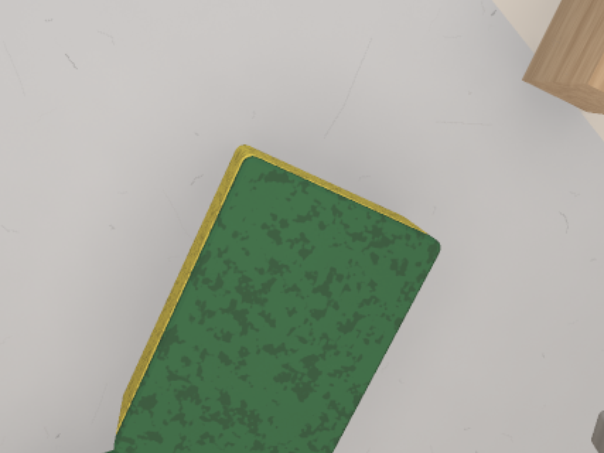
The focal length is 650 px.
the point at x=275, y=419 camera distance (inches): 7.8
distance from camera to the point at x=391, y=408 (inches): 9.5
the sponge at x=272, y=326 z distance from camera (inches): 7.5
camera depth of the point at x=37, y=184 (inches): 7.8
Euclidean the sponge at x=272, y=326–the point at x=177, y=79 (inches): 3.2
